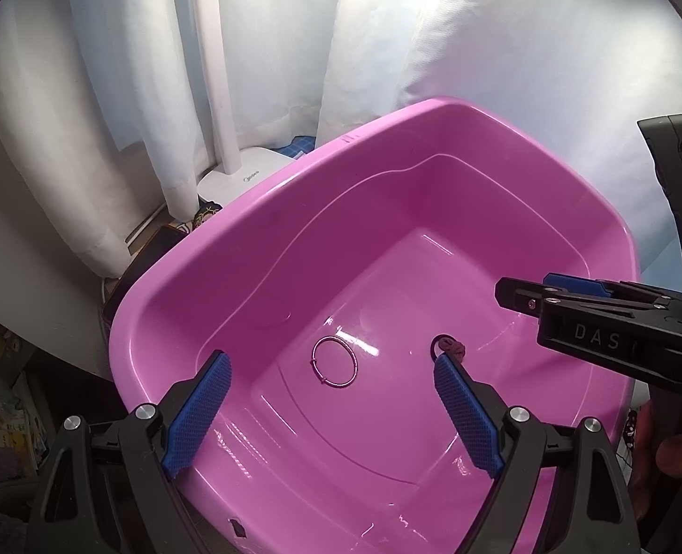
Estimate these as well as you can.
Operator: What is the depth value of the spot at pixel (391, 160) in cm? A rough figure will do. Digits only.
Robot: 22
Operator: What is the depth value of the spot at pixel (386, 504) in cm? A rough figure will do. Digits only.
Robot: 21
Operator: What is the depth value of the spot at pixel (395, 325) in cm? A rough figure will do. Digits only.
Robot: 31
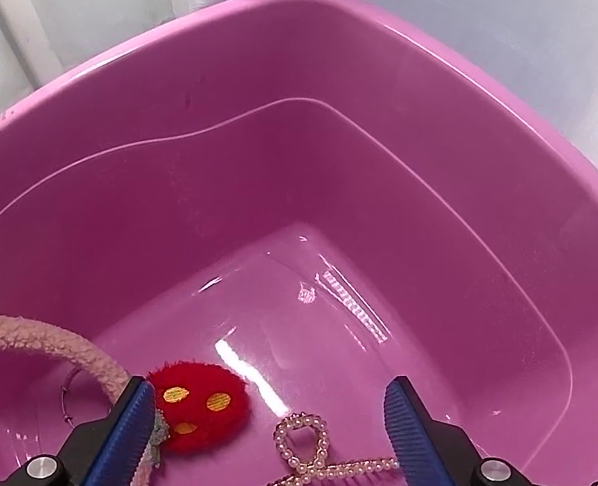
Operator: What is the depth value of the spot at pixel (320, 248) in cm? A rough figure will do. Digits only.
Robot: 31
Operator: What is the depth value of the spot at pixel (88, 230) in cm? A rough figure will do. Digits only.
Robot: 21
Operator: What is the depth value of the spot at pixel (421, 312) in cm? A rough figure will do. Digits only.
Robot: 25
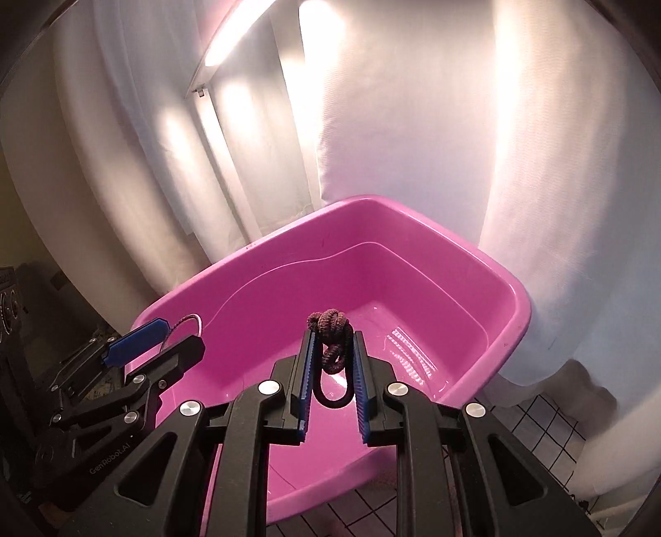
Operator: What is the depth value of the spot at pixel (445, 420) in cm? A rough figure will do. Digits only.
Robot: 6
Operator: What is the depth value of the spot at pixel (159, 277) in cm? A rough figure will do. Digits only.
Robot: 43
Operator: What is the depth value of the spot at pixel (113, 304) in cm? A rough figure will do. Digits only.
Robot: 44
